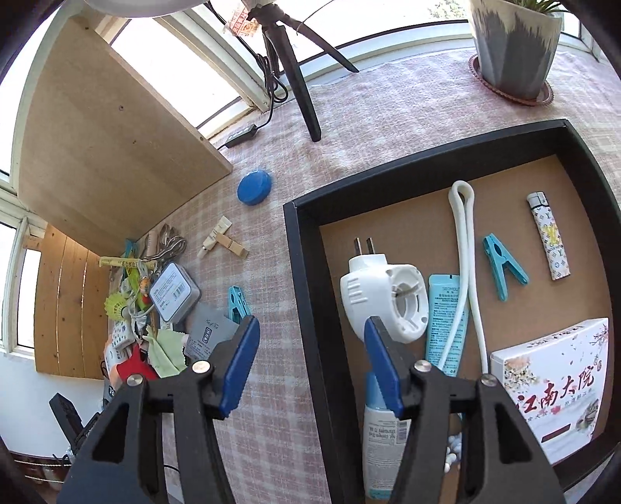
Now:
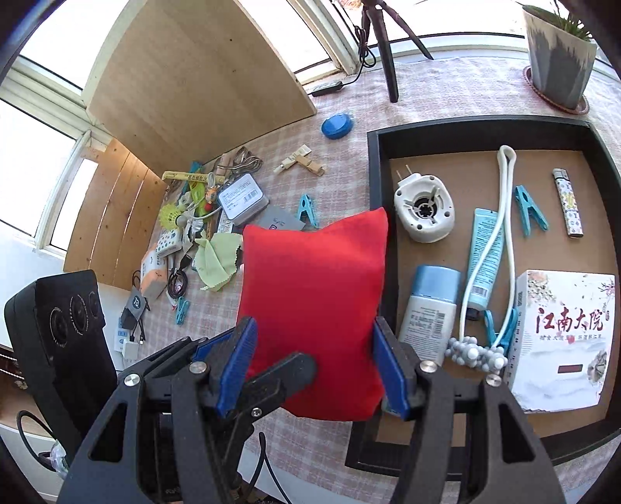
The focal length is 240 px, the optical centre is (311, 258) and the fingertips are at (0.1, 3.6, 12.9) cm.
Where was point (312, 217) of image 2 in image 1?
[245, 314]
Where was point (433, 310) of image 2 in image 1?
[392, 421]
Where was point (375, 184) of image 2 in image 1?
[299, 277]
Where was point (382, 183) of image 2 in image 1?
[308, 274]
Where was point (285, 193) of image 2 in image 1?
[213, 281]
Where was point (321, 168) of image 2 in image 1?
[244, 250]
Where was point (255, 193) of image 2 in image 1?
[183, 287]
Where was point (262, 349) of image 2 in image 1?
out of view
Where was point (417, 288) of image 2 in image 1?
[370, 400]
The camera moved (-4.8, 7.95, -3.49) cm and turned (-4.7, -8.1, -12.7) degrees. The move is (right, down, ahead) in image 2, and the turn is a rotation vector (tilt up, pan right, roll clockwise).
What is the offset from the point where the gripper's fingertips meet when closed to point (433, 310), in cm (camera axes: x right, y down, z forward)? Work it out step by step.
Same point in image 1: (392, 421)
Lens distortion: too large to triangulate
Depth by eye ~ 17.7 cm
Right of the camera ~ 10.1 cm
Down from the camera ~ 4.3 cm
From the fingertips = (right, down, depth) - fingertips = (10.1, 4.3, 17.7) - (0.1, 3.6, 12.9) = (10.0, 0.7, 4.8) cm
Between the fingers? no
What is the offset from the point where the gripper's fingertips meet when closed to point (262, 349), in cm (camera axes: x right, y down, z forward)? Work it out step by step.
Same point in image 1: out of view, so can't triangulate
Depth by eye ~ 12.5 cm
Right of the camera ~ -2.7 cm
Down from the camera ~ 5.1 cm
From the fingertips = (right, down, depth) - fingertips = (-2.7, 5.1, 12.5) - (0.1, 3.6, 12.9) = (-2.8, 1.5, -0.4) cm
Between the fingers? maybe
